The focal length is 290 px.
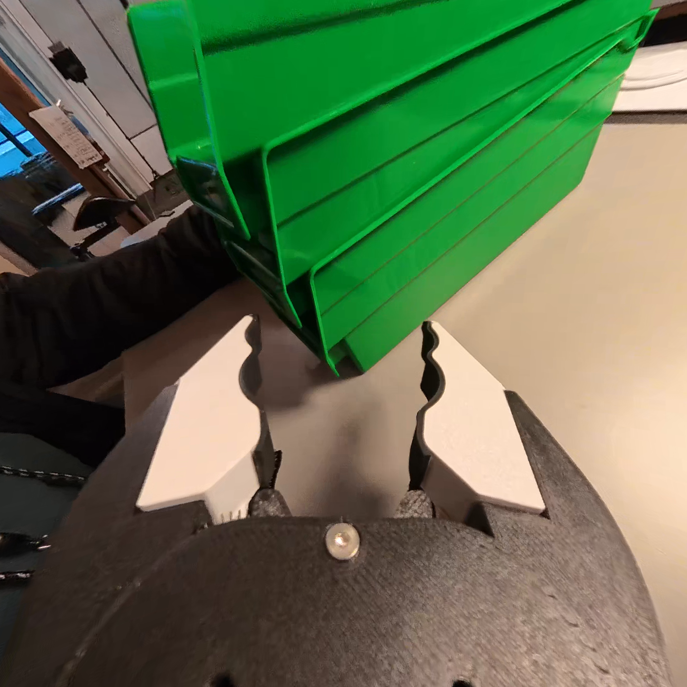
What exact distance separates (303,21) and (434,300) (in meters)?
0.162

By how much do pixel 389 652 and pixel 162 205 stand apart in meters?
5.630

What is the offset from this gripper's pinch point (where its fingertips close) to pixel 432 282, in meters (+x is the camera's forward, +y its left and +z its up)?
(0.041, -0.061, 0.026)

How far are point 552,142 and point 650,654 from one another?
254mm

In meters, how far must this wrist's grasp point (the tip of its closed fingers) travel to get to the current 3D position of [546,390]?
0.123

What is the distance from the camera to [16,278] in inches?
12.56

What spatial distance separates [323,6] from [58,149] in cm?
284.2

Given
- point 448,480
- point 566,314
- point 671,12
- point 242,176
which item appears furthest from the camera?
point 671,12

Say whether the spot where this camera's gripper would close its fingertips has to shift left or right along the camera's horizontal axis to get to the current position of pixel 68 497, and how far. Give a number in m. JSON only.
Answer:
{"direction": "left", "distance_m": 0.253}

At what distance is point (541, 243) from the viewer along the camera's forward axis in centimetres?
23.1

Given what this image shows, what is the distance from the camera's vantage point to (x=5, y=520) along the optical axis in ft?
0.740

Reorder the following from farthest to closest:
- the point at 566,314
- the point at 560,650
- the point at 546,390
the point at 566,314
the point at 546,390
the point at 560,650

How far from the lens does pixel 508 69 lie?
134 mm

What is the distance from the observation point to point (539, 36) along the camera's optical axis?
135 mm

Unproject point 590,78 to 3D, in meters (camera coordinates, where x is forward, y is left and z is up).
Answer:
(0.182, -0.156, 0.167)

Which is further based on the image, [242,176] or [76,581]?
[242,176]

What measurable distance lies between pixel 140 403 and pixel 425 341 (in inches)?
11.04

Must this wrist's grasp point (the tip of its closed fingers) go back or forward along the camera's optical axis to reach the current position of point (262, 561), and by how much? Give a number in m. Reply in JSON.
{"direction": "back", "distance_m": 0.105}

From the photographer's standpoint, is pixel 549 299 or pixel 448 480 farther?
pixel 549 299

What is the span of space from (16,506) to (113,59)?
6.470 m

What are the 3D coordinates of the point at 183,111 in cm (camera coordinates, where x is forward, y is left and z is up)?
(13.3, 7.4, 10.7)

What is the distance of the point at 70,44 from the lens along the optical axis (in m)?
3.786

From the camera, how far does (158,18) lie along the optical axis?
11.8 cm

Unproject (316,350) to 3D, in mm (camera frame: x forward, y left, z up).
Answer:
(176, 16, -4)

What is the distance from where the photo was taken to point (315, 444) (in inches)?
7.44

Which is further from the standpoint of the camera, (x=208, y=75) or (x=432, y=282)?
(x=432, y=282)

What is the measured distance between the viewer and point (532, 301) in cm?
20.1
